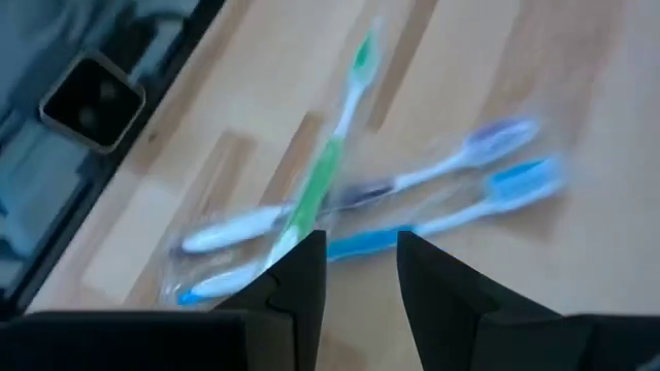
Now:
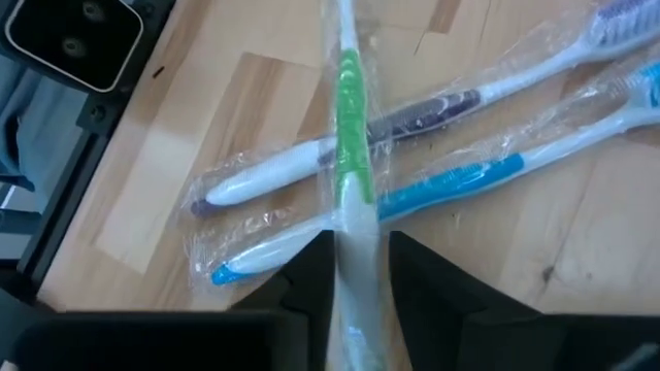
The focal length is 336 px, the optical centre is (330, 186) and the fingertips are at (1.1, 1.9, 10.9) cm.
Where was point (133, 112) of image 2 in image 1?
[128, 166]
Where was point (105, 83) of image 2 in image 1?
[108, 143]
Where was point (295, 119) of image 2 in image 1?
[260, 187]
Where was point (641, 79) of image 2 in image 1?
[494, 183]
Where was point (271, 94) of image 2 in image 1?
[244, 164]
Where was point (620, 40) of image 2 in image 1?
[485, 155]
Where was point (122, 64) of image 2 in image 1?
[123, 130]
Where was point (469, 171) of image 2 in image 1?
[376, 234]
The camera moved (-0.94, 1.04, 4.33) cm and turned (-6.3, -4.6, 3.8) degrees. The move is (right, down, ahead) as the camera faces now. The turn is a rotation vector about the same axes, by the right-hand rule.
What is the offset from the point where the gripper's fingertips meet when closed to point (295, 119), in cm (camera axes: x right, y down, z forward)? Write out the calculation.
In image 1: (260, 187)
Lens distortion: small
With the camera's turn undone = (260, 187) rotated by (6.3, 4.6, -3.8) degrees = (286, 154)
Disparity in y = 154 - 119 = 35 px
Pixels from centre = 154 - 186 = -32 px
Depth = (focal length * move down - pixels from centre * move ahead) / disparity = (336 * 1.04 - (-32) * 4.33) / 35 = (349.44 - (-138.56)) / 35 = 488 / 35 = 13.9 cm
Right of the camera = (x - centre x) * depth / focal length = (295 - 330) * 13.9 / 336 = -1.4 cm
Down from the camera = (y - centre y) * depth / focal length = (119 - 186) * 13.9 / 336 = -2.8 cm
Offset = (right, down, depth) - fingertips = (-1.4, -2.8, 13.9) - (1.1, 1.9, 10.9) = (-2.5, -4.7, 3.0) cm
Between the fingers? no
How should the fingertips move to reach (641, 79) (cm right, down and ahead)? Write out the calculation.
In image 1: (494, 183)
Lens distortion: small
With the camera's turn undone = (494, 183) rotated by (6.3, 4.6, -3.8) degrees = (529, 132)
Disparity in x = 529 - 641 = -112 px
Pixels from centre = 529 - 330 = 199 px
Depth = (focal length * move right - pixels from centre * move ahead) / disparity = (336 * (-0.94) - 199 * 4.33) / (-112) = (-315.84 - 861.67) / (-112) = -1177.51 / (-112) = 10.5 cm
Right of the camera = (x - centre x) * depth / focal length = (641 - 330) * 10.5 / 336 = 9.7 cm
Down from the camera = (y - centre y) * depth / focal length = (79 - 186) * 10.5 / 336 = -3.3 cm
Offset = (right, down, depth) - fingertips = (9.7, -3.3, 10.5) - (1.1, 1.9, 10.9) = (8.6, -5.2, -0.4) cm
Between the fingers? no
